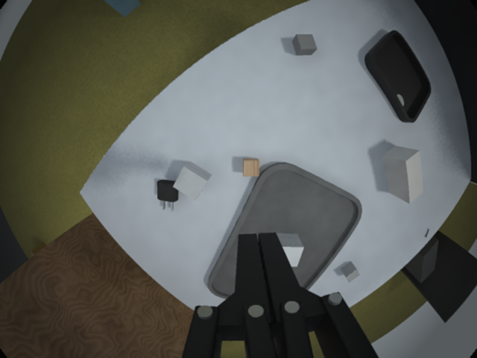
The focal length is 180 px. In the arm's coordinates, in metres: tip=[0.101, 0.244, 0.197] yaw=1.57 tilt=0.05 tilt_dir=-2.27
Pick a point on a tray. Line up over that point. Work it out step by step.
Tray: pixel (294, 212)
Where the gripper would land: (248, 176)
Gap right in the image ≈ 0.063 m
Gap up in the image ≈ -0.053 m
Image right, in the arm's axes = (cos(yaw), sin(yaw)) = (cos(1.57), sin(1.57)) = (0.001, 1.000)
Image up, in the arm's axes = (-sin(yaw), cos(yaw)) = (-1.000, 0.001)
Move = gap right × image right + gap up × image up = 0.063 × (0.001, 1.000) + (-0.053) × (-1.000, 0.001) = (0.053, 0.063) m
Goal = tip + move = (0.101, 0.244) + (0.053, 0.063) = (0.154, 0.307) m
Length of the move = √(0.053² + 0.063²) = 0.082 m
Lined up before moving (within 0.02 m)? 0.082 ≥ 0.02, so no
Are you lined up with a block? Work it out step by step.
Block: pixel (250, 167)
Where the gripper would land: (248, 176)
Gap right in the image ≈ 0.002 m
Gap up in the image ≈ 0.015 m
Image right, in the arm's axes = (cos(yaw), sin(yaw)) = (cos(1.57), sin(1.57)) = (0.001, 1.000)
Image up, in the arm's axes = (-sin(yaw), cos(yaw)) = (-1.000, 0.001)
Move = gap right × image right + gap up × image up = 0.002 × (0.001, 1.000) + 0.015 × (-1.000, 0.001) = (-0.015, 0.002) m
Goal = tip + move = (0.101, 0.244) + (-0.015, 0.002) = (0.086, 0.246) m
Length of the move = √((-0.015)² + 0.002²) = 0.015 m
Lined up (within 0.02 m)? 0.015 < 0.02, so yes
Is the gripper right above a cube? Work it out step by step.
Cube: pixel (304, 45)
Where the gripper would land: (248, 176)
Gap right in the image ≈ 0.070 m
Gap up in the image ≈ 0.167 m
Image right, in the arm's axes = (cos(yaw), sin(yaw)) = (cos(1.57), sin(1.57)) = (0.001, 1.000)
Image up, in the arm's axes = (-sin(yaw), cos(yaw)) = (-1.000, 0.001)
Move = gap right × image right + gap up × image up = 0.070 × (0.001, 1.000) + 0.167 × (-1.000, 0.001) = (-0.167, 0.070) m
Goal = tip + move = (0.101, 0.244) + (-0.167, 0.070) = (-0.066, 0.314) m
Length of the move = √((-0.167)² + 0.070²) = 0.181 m
Lined up (within 0.02 m)? 0.181 ≥ 0.02, so no
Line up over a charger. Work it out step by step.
Charger: pixel (167, 192)
Where the gripper would land: (248, 176)
Gap right in the image ≈ -0.105 m
Gap up in the image ≈ -0.016 m
Image right, in the arm's axes = (cos(yaw), sin(yaw)) = (cos(1.57), sin(1.57)) = (0.001, 1.000)
Image up, in the arm's axes = (-sin(yaw), cos(yaw)) = (-1.000, 0.001)
Move = gap right × image right + gap up × image up = -0.105 × (0.001, 1.000) + (-0.016) × (-1.000, 0.001) = (0.016, -0.105) m
Goal = tip + move = (0.101, 0.244) + (0.016, -0.105) = (0.117, 0.139) m
Length of the move = √(0.016² + (-0.105)²) = 0.106 m
Lined up before moving (within 0.02 m)? 0.106 ≥ 0.02, so no
